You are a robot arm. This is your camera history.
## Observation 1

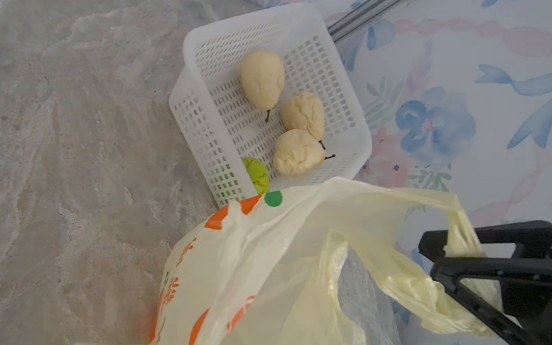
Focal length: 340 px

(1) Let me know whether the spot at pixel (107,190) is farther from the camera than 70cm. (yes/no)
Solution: No.
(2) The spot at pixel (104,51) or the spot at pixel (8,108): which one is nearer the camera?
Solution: spot at pixel (8,108)
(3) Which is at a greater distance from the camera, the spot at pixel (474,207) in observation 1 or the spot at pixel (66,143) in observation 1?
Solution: spot at pixel (474,207) in observation 1
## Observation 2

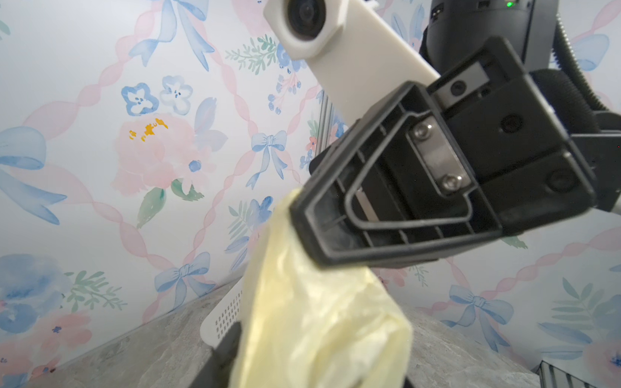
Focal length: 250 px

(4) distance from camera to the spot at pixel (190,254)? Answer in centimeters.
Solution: 63.3
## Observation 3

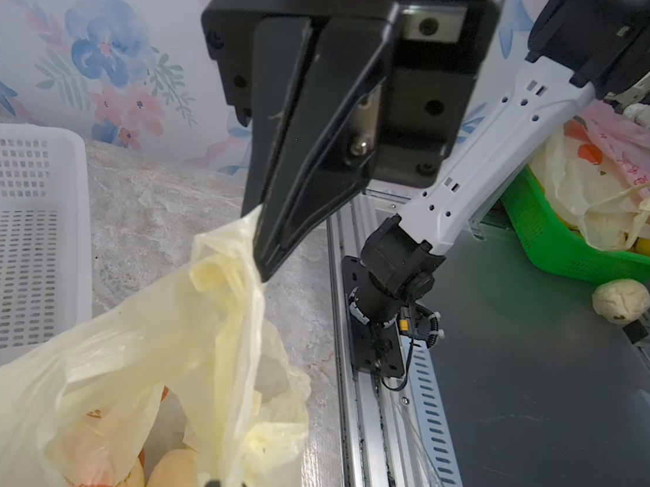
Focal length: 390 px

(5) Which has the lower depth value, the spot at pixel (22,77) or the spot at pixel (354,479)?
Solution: spot at pixel (354,479)
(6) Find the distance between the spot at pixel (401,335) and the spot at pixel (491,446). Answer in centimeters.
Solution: 15.8
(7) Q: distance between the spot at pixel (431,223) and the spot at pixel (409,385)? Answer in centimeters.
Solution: 19.9
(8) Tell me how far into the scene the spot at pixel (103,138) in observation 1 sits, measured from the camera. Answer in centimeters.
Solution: 36.9
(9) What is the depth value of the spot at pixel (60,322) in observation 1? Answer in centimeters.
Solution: 28.5
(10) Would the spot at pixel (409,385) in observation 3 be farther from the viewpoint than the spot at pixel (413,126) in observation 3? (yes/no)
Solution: Yes.
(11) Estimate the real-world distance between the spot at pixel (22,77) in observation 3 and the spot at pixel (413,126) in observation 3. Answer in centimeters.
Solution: 76.8
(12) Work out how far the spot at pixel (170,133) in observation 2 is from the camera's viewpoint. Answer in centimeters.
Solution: 52.5
